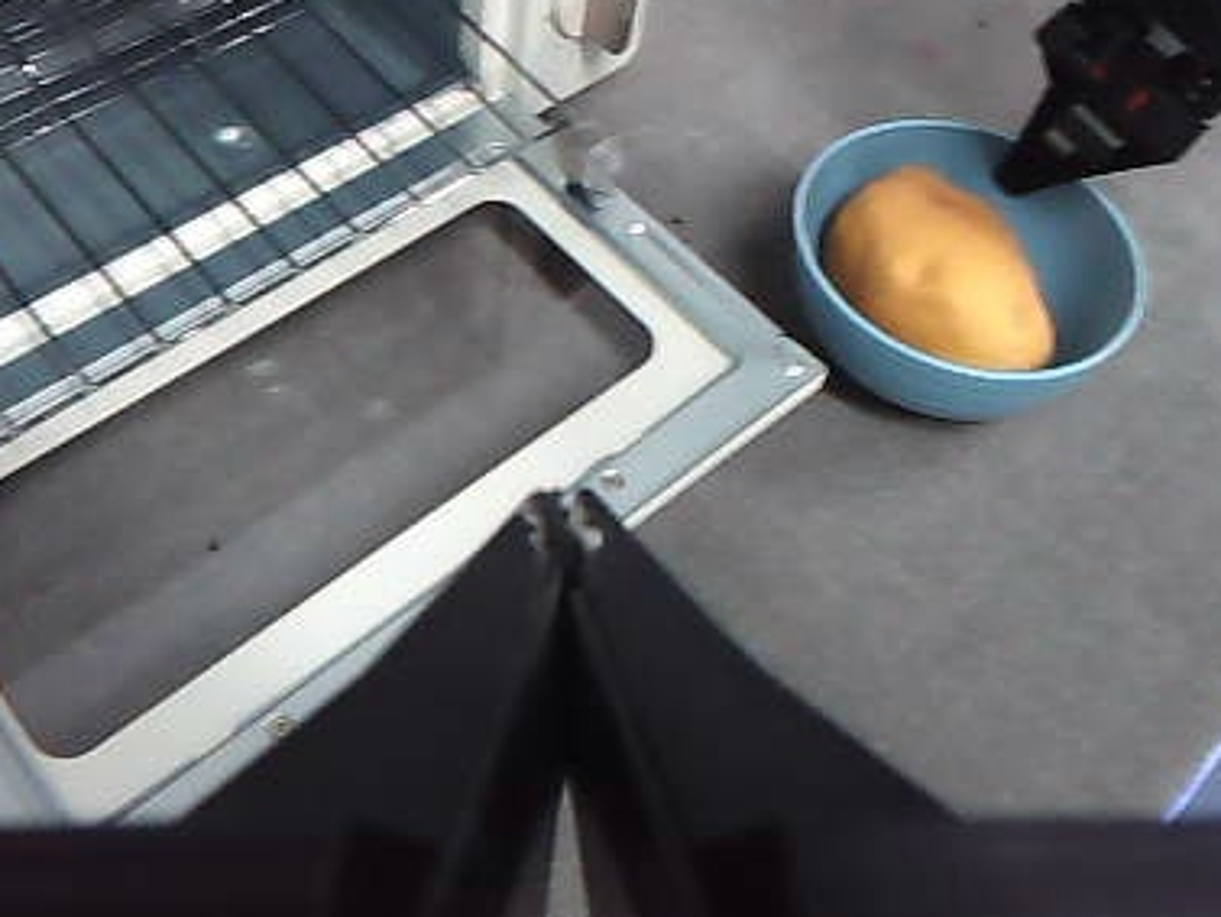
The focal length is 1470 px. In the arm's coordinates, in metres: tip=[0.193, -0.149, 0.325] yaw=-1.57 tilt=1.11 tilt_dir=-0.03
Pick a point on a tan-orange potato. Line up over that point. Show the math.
Tan-orange potato: at (944, 270)
Where the gripper would land: below the picture
Error right in the picture ≈ 0.143 m
Error up in the picture ≈ 0.269 m
Picture right, in the arm's axes = (cos(yaw), sin(yaw)) = (cos(-1.57), sin(-1.57)) = (0.001, -1.000)
Picture up, in the arm's axes = (-sin(yaw), cos(yaw)) = (1.000, 0.001)
Move = error right × picture right + error up × picture up = 0.143 × (0.001, -1.000) + 0.269 × (1.000, 0.001) = (0.269, -0.143) m
Goal = tip + move = (0.193, -0.149) + (0.269, -0.143) = (0.462, -0.292) m
Distance to move = √(0.269² + (-0.143)²) = 0.305 m
Lined up before moving (within 0.02 m)? 0.305 ≥ 0.02, so no
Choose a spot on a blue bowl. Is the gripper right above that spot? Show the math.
Blue bowl: at (963, 400)
Where the gripper would land: below the picture
Error right in the picture ≈ 0.150 m
Error up in the picture ≈ 0.235 m
Picture right, in the arm's axes = (cos(yaw), sin(yaw)) = (cos(-1.57), sin(-1.57)) = (0.001, -1.000)
Picture up, in the arm's axes = (-sin(yaw), cos(yaw)) = (1.000, 0.001)
Move = error right × picture right + error up × picture up = 0.150 × (0.001, -1.000) + 0.235 × (1.000, 0.001) = (0.235, -0.150) m
Goal = tip + move = (0.193, -0.149) + (0.235, -0.150) = (0.428, -0.299) m
Distance to move = √(0.235² + (-0.150)²) = 0.279 m
Lined up (within 0.02 m)? 0.279 ≥ 0.02, so no
